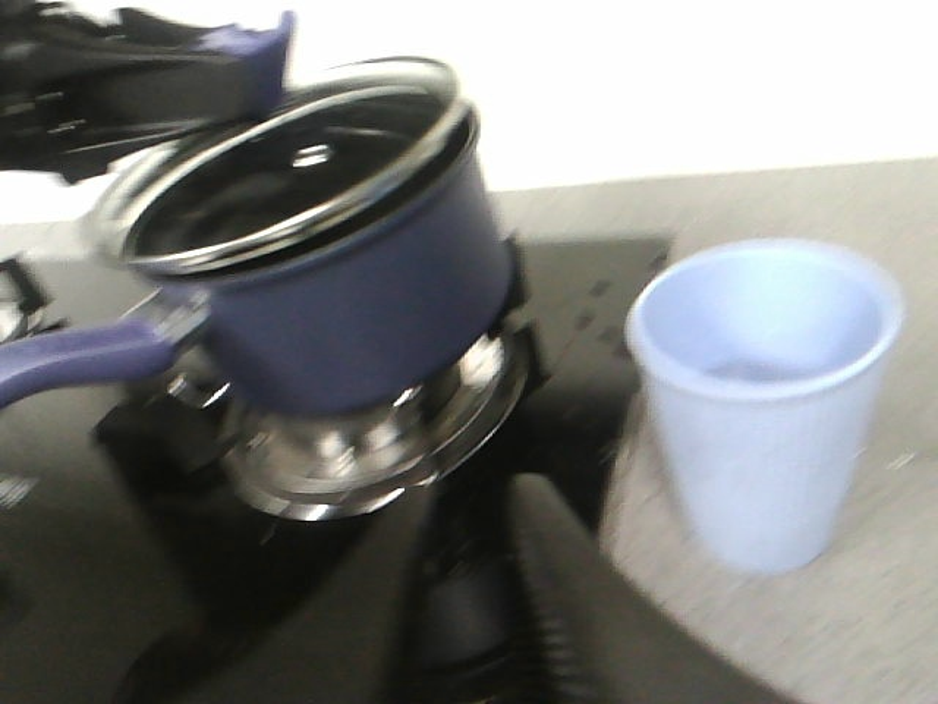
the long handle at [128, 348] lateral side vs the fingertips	left
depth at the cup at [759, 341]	11.2 inches
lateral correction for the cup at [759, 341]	right
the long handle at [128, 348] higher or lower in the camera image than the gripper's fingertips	higher
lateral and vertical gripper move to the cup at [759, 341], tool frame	right: 4.5 inches / down: 1.2 inches
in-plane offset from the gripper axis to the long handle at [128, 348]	left: 5.2 inches / down: 1.2 inches
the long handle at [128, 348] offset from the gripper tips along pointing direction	6.4 inches
